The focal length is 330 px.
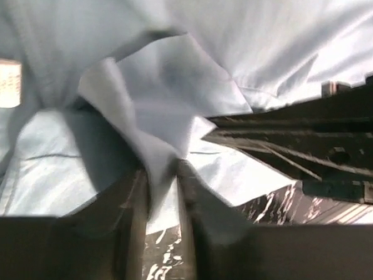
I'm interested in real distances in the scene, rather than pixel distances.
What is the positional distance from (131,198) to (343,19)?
350 mm

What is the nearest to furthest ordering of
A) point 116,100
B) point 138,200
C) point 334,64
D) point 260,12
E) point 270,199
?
1. point 138,200
2. point 116,100
3. point 260,12
4. point 334,64
5. point 270,199

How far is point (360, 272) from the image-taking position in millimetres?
33

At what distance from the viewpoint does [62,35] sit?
177 mm

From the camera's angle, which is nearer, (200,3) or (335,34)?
(200,3)

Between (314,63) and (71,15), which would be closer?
(71,15)

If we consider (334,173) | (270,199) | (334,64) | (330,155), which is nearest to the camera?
(330,155)

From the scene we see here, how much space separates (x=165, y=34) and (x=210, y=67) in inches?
1.99

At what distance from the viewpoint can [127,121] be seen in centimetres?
13.6

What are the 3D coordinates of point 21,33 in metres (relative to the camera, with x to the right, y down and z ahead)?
(-0.086, -0.056, 0.161)

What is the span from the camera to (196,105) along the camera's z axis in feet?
0.848

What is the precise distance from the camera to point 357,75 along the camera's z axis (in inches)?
17.29

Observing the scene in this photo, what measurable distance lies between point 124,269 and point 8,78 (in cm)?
14.2

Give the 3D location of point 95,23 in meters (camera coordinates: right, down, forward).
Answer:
(-0.054, -0.069, 0.186)

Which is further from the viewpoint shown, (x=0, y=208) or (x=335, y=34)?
(x=335, y=34)

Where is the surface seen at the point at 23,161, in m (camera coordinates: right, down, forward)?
(-0.104, 0.014, 0.202)

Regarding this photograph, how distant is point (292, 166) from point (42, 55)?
169 millimetres

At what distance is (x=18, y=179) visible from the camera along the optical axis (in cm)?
20.7

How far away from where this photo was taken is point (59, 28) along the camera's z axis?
174mm

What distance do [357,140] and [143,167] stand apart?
104mm

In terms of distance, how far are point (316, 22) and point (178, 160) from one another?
0.844ft

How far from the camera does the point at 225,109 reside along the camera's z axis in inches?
11.18

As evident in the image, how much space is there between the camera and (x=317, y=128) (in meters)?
0.173
